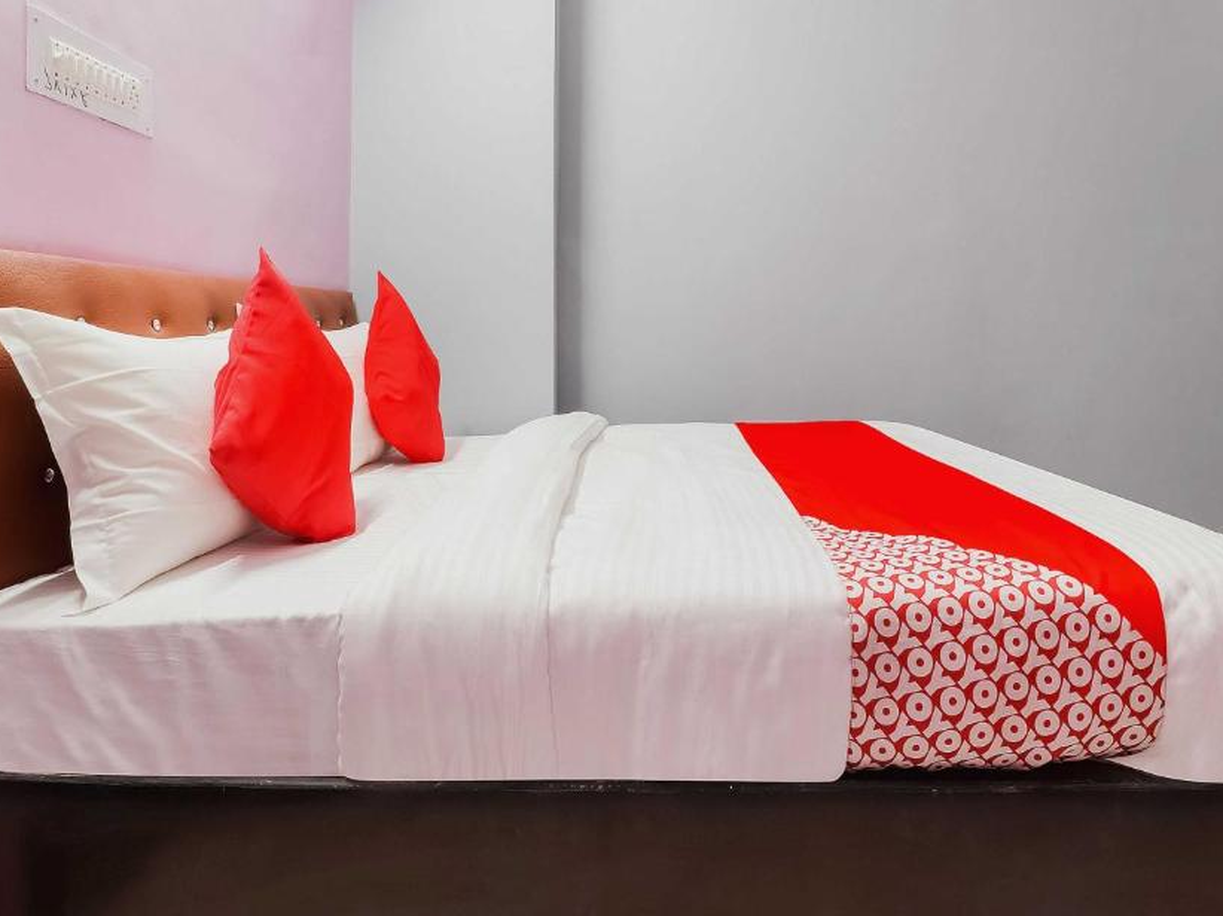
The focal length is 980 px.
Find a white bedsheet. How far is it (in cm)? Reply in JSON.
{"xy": [579, 638], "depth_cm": 120.1}
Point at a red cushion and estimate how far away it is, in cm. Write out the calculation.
Location: (286, 415)
Edge pixels: (264, 250), (304, 537)
Span in the image = √((304 - 264)² + (537 - 250)²) = 290 px
Actual span ≈ 42.6 cm
Distance = focal length × actual span / span in the image = 980 × 42.6 / 290 = 144.0 cm
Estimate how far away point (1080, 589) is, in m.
1.236
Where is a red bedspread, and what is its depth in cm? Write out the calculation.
Location: (969, 610)
Edge pixels: (741, 424), (1143, 747)
Span in the image = √((1143 - 741)² + (747 - 424)²) = 516 px
Actual span ≈ 64.1 cm
Distance = focal length × actual span / span in the image = 980 × 64.1 / 516 = 121.7 cm
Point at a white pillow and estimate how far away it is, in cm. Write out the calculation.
Location: (127, 442)
Edge pixels: (66, 317), (182, 561)
Span in the image = √((182 - 66)² + (561 - 317)²) = 270 px
Actual span ≈ 36.3 cm
Distance = focal length × actual span / span in the image = 980 × 36.3 / 270 = 131.8 cm
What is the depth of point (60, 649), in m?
1.201
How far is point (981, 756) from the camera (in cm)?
120.8
